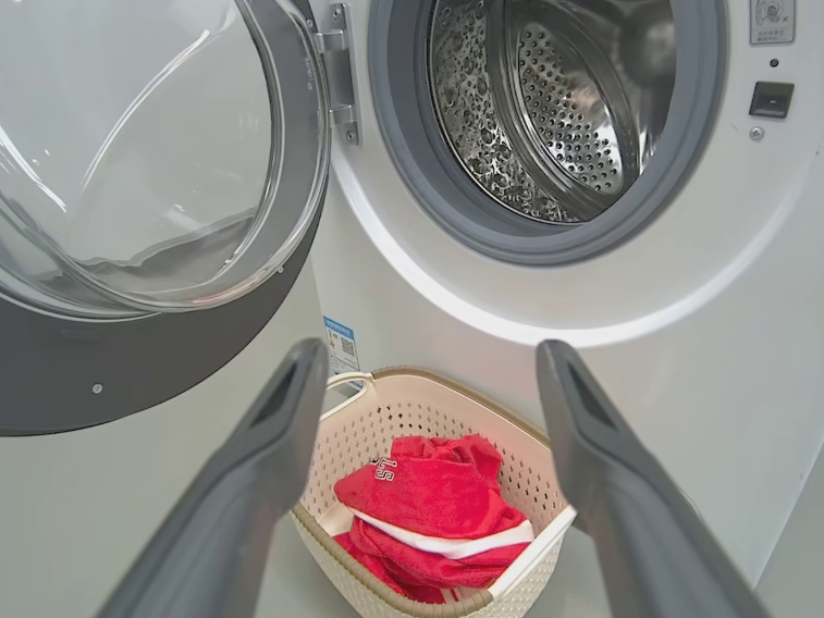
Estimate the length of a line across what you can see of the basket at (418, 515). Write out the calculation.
Actual span ≈ 24.3 cm
Endpoints: (362, 615), (485, 399)
Span in pixels = √((485 − 362)² + (615 − 399)²) = 249 px
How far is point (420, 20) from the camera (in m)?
0.479
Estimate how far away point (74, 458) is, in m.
0.749
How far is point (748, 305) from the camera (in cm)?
38.4
